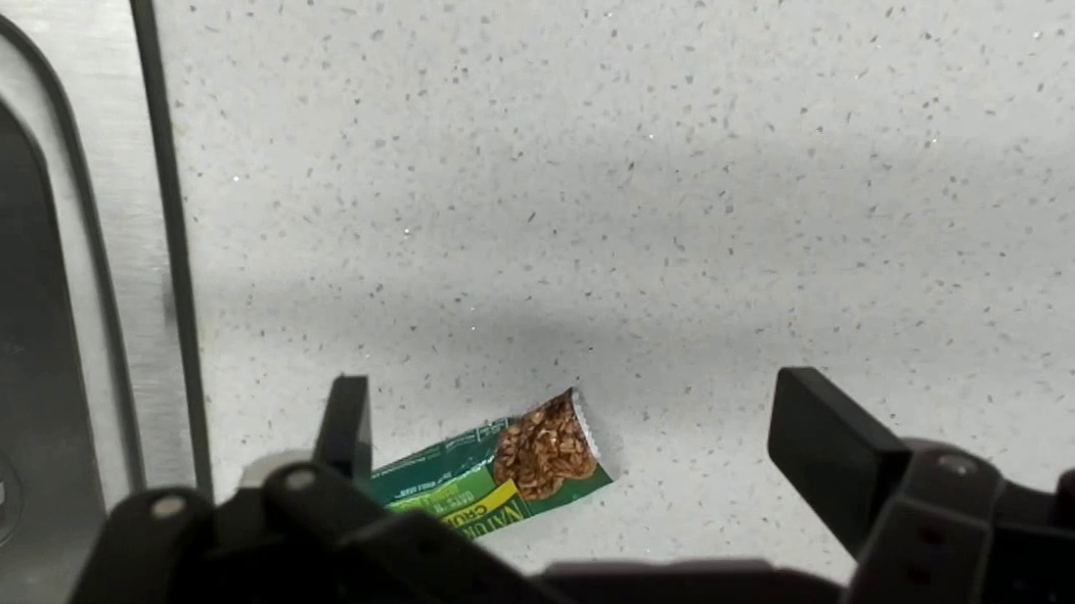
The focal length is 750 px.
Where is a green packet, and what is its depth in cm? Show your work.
Position in the image: (517, 468)
Opposite edges: (469, 431), (507, 525)
Size in the image = √((507 − 469)² + (525 − 431)²) = 101 px
Actual size ≈ 4.1 cm
Depth = focal length × actual size ÷ size in the image = 750 × 4.1 ÷ 101 = 30.4 cm
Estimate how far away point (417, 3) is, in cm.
25.1
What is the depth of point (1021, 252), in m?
0.281
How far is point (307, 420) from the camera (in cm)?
31.6
